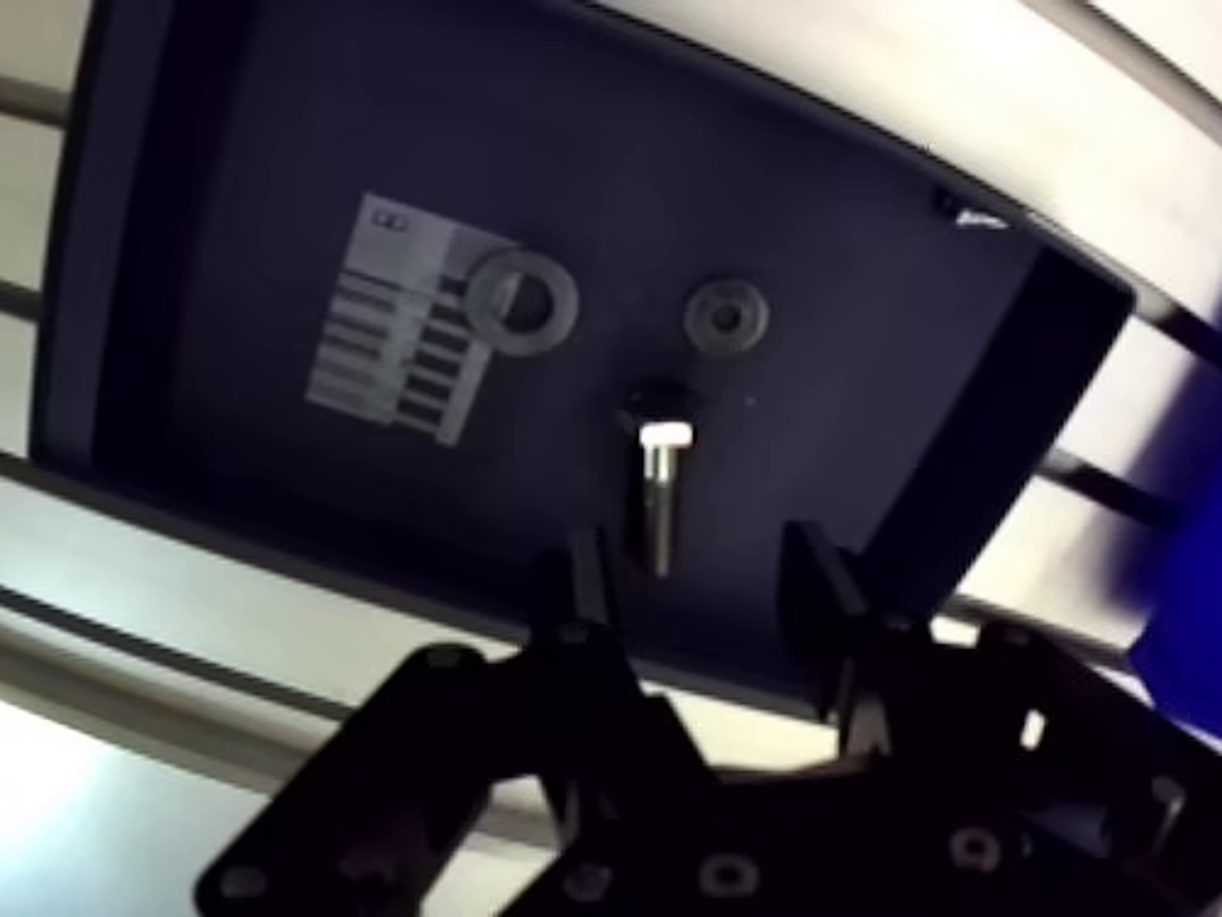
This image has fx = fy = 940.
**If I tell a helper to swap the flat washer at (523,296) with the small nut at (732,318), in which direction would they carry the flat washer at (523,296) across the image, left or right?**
right

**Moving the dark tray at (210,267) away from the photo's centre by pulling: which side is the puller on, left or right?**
left

